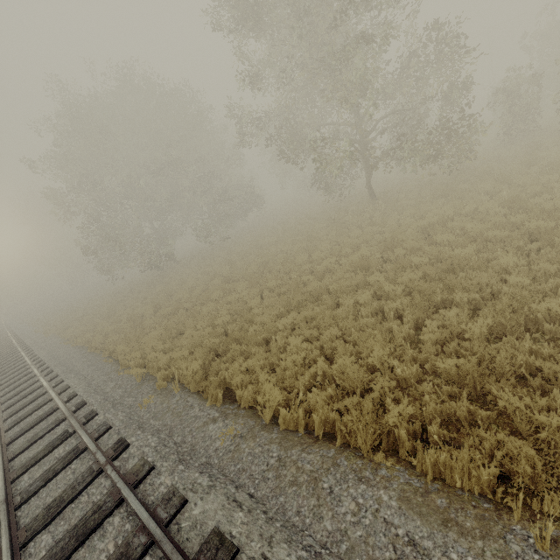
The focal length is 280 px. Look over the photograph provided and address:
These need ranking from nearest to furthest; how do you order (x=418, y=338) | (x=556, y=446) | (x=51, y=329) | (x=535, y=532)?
(x=535, y=532)
(x=556, y=446)
(x=418, y=338)
(x=51, y=329)

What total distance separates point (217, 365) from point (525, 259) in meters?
8.74

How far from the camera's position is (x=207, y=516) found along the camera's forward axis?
384 cm

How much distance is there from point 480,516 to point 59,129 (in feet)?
102

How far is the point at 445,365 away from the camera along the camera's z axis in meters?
4.64

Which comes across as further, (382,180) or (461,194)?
(382,180)

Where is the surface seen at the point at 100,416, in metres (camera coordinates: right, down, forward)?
(-4.75, 3.62, 7.39)

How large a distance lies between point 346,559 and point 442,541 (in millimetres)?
996

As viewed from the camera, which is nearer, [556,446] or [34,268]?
[556,446]

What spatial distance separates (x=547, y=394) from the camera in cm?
416

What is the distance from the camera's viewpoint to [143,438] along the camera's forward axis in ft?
19.4

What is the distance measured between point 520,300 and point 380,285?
3.11 metres

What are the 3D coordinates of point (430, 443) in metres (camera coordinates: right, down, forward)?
(2.20, 2.38, 4.08)

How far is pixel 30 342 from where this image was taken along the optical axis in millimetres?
21984

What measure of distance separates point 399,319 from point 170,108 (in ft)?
92.3

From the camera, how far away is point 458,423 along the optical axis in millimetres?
4277

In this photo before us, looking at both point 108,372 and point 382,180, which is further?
point 382,180

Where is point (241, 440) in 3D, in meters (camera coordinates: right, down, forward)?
(-0.68, 2.85, 4.97)

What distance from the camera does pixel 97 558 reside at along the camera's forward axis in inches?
154

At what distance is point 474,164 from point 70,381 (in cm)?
2319

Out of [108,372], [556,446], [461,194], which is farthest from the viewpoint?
[461,194]

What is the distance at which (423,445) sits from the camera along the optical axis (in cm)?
420

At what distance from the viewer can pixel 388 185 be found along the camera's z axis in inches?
871
